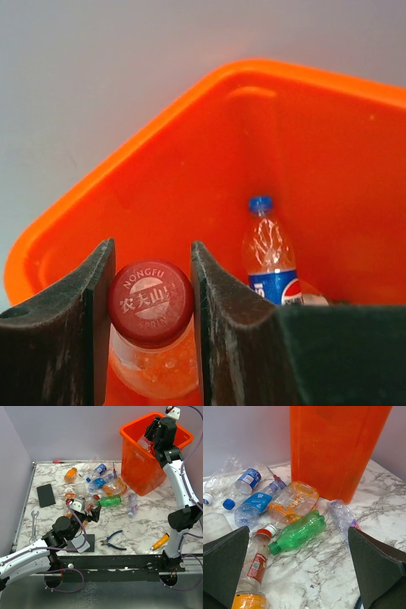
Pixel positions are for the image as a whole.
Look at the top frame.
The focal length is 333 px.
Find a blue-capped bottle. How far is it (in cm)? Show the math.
Location: (269, 255)
Endpoints: (243, 256), (291, 246)
Apparent span = √((291 - 243)² + (256 - 246)²) = 49 px
Real span ≈ 6.1 cm
Distance from the camera = focal length · real span / apparent span = 333 · 6.1 / 49 = 41.5 cm
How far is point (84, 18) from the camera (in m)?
0.288
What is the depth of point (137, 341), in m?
0.103
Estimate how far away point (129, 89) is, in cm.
34.2
